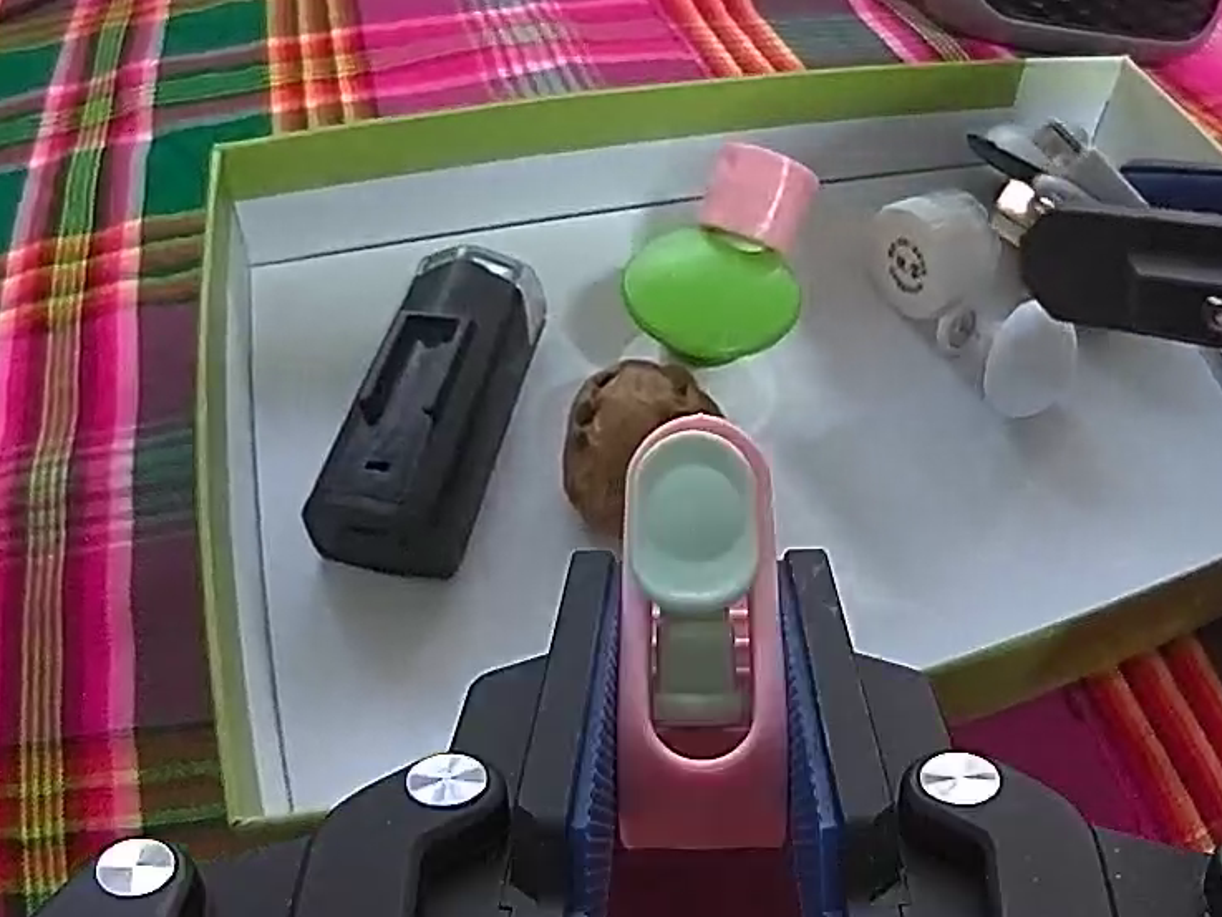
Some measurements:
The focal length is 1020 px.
Q1. How wide is the pink clip near x=692, y=785 from the gripper's point of view? Reply in plain English.
A1. The true width of the pink clip near x=692, y=785 is 0.7in.

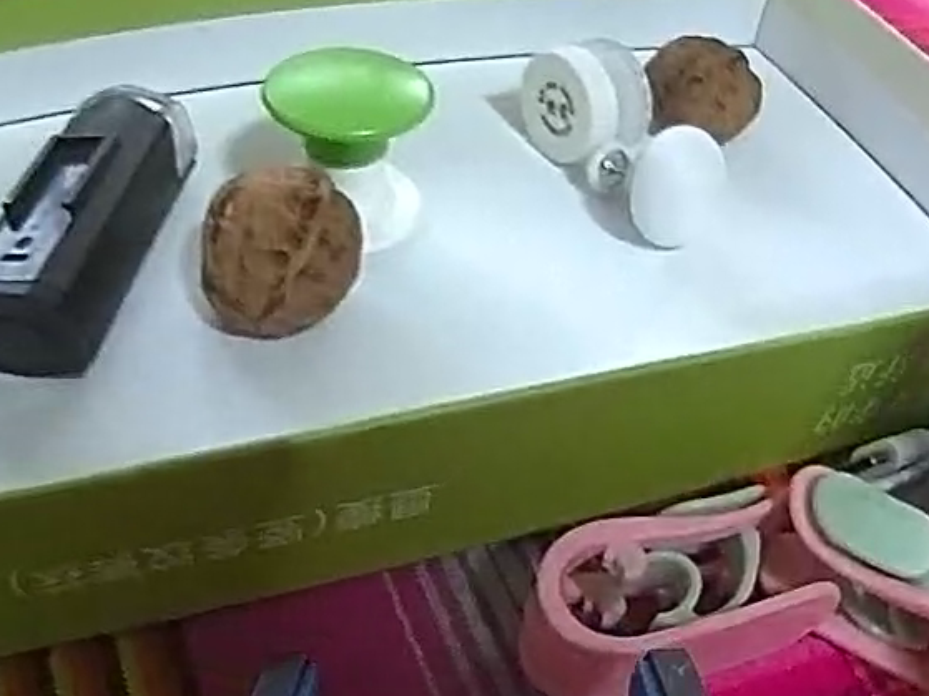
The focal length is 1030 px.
Q2. How wide is the walnut near x=286, y=240 from the gripper's point of view? Reply in plain English.
A2. The true width of the walnut near x=286, y=240 is 1.1in.

